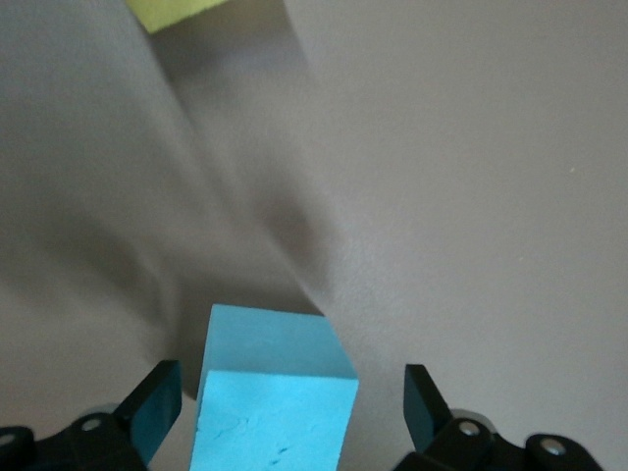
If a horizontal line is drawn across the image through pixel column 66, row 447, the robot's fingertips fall above it.
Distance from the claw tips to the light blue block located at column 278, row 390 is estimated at 21mm.
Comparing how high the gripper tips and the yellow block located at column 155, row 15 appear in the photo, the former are lower.
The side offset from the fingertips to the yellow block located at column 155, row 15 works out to 52mm left.
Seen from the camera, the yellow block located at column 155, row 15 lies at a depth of 145mm.
